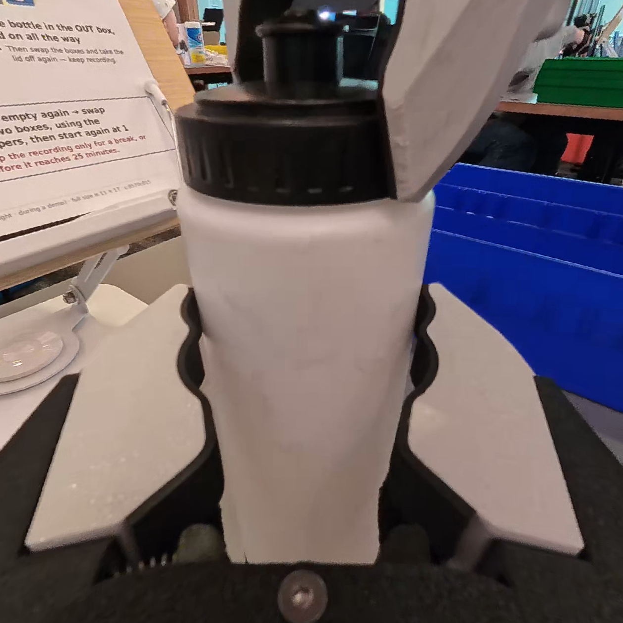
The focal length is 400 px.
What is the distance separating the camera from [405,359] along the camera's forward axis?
0.125 metres

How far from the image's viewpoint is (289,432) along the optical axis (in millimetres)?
117

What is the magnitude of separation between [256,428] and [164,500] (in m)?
0.058

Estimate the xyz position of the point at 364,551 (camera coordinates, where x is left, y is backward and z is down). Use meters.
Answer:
(-0.021, -0.155, 0.095)

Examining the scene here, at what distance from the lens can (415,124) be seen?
7.5cm

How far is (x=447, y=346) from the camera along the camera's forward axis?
9.7 centimetres

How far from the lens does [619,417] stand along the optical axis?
27.8cm

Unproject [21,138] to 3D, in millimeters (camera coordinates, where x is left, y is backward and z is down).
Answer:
(162, -226, -96)

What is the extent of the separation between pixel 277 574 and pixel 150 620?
0.016 meters

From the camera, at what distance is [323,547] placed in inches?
5.60

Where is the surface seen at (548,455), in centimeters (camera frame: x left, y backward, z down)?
(-4.2, -7.1, 2.6)

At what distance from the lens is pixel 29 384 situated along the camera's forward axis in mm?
295

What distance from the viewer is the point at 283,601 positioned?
4.9cm

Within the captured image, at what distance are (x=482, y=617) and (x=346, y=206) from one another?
0.238 ft

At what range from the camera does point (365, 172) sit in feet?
0.275
